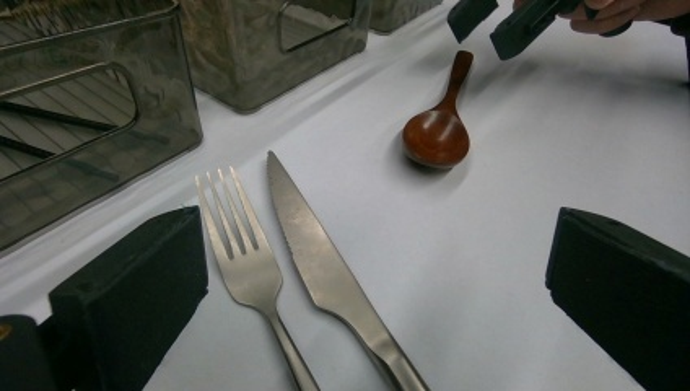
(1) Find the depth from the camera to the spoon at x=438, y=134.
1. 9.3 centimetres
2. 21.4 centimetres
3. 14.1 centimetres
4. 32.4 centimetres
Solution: 2
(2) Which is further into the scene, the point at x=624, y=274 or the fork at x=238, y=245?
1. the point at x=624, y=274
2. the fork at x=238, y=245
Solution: 2
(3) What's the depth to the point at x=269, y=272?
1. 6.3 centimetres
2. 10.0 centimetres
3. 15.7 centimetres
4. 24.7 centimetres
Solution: 3
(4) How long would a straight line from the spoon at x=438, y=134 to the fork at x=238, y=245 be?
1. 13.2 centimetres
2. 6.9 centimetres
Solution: 1
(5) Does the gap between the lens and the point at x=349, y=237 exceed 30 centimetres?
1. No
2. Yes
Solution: 1
